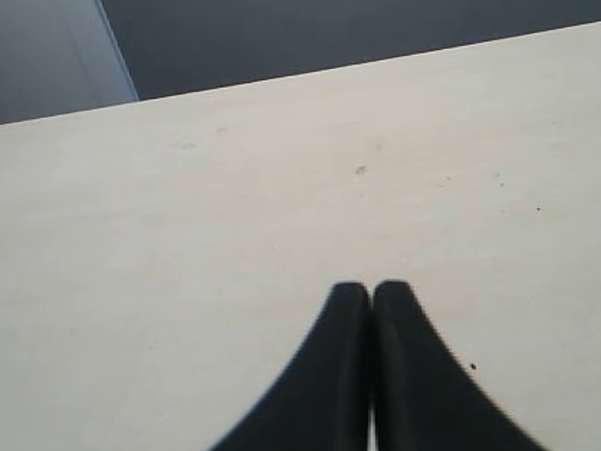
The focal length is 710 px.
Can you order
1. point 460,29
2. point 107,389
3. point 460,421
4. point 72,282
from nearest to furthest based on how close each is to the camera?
point 460,421 < point 107,389 < point 72,282 < point 460,29

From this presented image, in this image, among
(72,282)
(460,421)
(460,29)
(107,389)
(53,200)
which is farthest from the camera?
(460,29)

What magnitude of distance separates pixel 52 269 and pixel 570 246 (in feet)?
1.14

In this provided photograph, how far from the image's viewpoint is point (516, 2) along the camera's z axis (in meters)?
0.98

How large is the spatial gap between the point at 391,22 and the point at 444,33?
84mm

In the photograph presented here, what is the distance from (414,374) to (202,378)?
1.062 ft

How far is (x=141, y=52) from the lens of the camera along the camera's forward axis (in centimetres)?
104.0

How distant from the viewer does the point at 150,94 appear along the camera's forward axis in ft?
3.54

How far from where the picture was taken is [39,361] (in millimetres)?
442

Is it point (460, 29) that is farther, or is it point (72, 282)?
point (460, 29)

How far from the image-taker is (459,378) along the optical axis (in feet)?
0.28

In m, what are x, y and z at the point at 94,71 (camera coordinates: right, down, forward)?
(-0.297, -0.224, 1.037)

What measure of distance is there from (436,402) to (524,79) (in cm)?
56.2

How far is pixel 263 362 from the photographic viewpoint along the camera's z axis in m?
0.40

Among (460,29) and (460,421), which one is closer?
(460,421)

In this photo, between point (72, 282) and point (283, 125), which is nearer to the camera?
point (72, 282)

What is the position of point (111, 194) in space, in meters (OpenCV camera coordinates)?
(-0.151, -0.026, 0.585)

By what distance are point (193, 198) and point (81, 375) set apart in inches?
6.68

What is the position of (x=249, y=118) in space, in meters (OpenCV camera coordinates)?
(-0.047, -0.097, 0.643)

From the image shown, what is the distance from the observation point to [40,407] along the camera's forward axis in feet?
1.35

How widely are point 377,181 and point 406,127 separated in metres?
0.08

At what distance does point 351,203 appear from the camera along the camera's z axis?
499mm

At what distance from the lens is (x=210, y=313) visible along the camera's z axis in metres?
0.44
